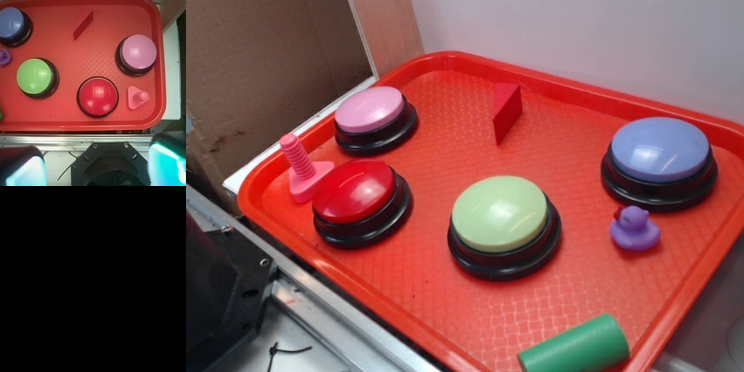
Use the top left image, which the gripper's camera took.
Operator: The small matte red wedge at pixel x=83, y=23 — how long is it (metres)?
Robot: close to 0.052 m
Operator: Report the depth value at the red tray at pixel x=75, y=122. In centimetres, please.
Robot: Estimated at 29.7 cm.
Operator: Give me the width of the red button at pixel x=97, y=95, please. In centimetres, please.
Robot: My estimate is 8.0 cm.
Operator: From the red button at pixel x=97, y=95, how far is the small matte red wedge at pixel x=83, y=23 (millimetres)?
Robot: Approximately 155 mm.
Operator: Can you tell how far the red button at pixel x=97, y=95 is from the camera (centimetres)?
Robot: The camera is 27.1 cm from the red button at pixel x=97, y=95.
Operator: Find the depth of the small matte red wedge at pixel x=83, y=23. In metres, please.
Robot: About 0.289 m from the camera.
